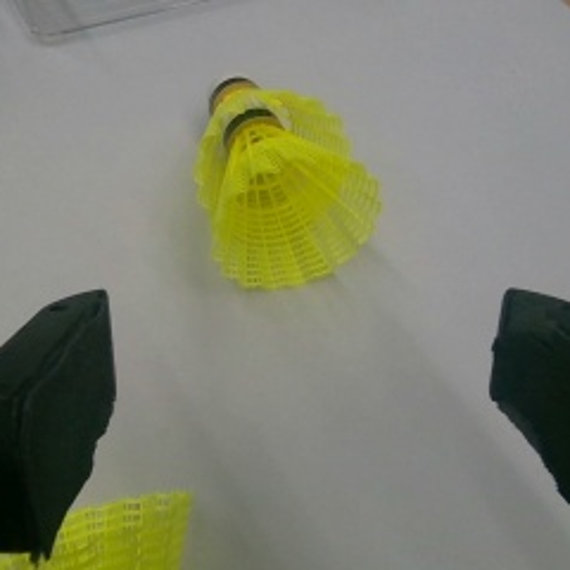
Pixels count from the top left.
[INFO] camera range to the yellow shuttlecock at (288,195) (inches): 8.6
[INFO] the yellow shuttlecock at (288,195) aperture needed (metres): 0.059
